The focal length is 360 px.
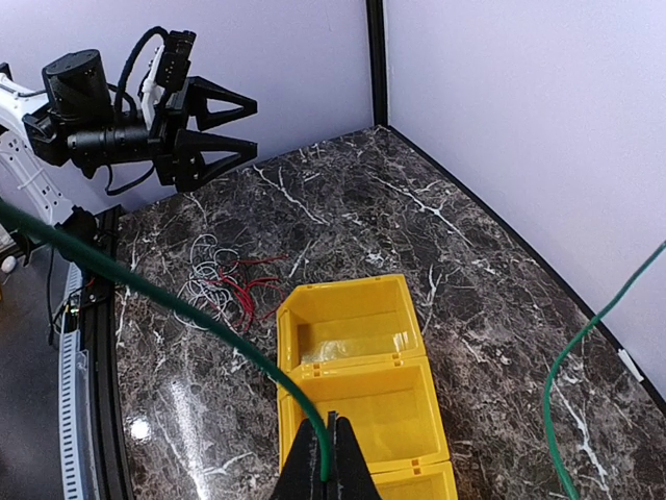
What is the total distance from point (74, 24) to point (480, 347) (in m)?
0.91

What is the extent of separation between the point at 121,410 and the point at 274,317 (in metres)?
0.28

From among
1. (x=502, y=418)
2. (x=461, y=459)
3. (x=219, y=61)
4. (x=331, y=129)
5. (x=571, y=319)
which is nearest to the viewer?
(x=461, y=459)

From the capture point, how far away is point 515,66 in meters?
0.45

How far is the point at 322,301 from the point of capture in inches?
18.60

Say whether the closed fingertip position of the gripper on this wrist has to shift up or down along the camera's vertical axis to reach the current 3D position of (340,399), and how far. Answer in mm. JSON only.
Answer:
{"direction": "down", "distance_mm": 134}

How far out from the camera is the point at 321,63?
77.1 cm

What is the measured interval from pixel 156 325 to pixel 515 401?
547mm

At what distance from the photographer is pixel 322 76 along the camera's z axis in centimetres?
79.5

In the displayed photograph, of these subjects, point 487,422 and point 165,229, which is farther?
point 165,229

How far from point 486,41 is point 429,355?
50.7cm

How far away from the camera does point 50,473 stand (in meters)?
0.35

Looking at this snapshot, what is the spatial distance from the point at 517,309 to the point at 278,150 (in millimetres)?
667

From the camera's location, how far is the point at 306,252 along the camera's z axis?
0.61 m

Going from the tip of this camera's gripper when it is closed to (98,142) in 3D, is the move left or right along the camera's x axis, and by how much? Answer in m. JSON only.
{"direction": "left", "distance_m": 0.226}

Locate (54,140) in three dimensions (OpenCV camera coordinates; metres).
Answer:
(-0.290, -0.120, 0.296)

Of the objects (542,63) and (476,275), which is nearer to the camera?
(542,63)

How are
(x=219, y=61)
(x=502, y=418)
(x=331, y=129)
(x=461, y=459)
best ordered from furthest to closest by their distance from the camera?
(x=331, y=129) → (x=219, y=61) → (x=502, y=418) → (x=461, y=459)

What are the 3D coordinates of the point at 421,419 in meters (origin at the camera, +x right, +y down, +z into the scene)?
(0.119, 0.202, 0.388)

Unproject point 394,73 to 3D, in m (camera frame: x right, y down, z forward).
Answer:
(0.173, -0.431, 0.783)

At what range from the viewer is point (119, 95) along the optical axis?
29.7 centimetres

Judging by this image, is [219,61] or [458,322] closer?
[458,322]

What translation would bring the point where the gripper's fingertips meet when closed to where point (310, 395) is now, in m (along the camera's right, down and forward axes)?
(-0.016, 0.120, 0.311)

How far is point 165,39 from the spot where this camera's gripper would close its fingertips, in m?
0.30

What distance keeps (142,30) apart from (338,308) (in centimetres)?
64.8

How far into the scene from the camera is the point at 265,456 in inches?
15.11

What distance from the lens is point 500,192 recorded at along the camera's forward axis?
2.005ft
